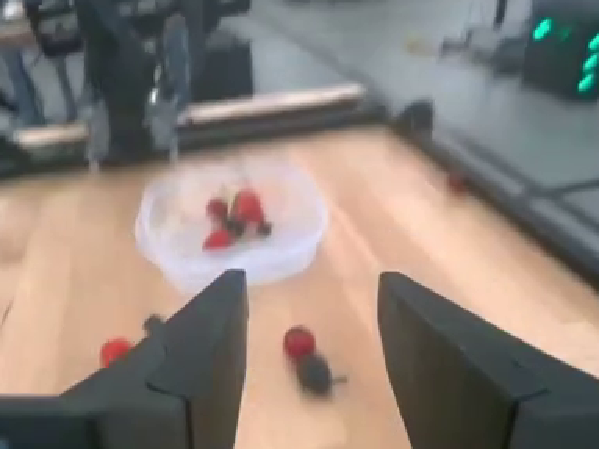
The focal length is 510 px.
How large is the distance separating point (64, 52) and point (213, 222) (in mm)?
216

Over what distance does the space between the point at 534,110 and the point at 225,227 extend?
299.5 centimetres

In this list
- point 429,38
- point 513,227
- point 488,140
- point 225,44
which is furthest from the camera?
point 429,38

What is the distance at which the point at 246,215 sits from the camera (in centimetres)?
50.5

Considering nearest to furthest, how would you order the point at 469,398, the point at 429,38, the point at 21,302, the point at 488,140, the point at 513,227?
the point at 469,398 < the point at 21,302 < the point at 513,227 < the point at 488,140 < the point at 429,38

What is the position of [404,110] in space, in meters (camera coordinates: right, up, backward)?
(0.145, 0.159, -0.717)

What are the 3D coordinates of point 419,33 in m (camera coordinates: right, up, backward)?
(0.983, 1.569, -4.222)

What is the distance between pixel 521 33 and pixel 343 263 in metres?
3.585

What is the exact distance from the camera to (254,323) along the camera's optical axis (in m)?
0.415

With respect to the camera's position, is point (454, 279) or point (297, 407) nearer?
point (297, 407)

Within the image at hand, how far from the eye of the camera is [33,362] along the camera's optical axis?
0.379 metres

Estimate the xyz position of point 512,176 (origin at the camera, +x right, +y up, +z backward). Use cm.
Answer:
(95.8, 22.0, -236.5)

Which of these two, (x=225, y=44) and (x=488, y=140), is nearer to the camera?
(x=225, y=44)

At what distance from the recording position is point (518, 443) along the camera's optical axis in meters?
0.060

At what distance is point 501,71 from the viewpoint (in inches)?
142.97

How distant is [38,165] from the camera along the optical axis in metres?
0.640

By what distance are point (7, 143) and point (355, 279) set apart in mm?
487

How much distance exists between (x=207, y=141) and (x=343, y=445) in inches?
18.62

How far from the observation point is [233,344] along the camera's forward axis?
0.085 metres

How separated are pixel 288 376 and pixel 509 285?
20.9 centimetres

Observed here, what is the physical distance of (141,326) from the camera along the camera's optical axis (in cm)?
41.0

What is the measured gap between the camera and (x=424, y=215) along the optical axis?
0.545m

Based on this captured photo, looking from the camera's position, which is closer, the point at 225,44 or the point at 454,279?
the point at 454,279
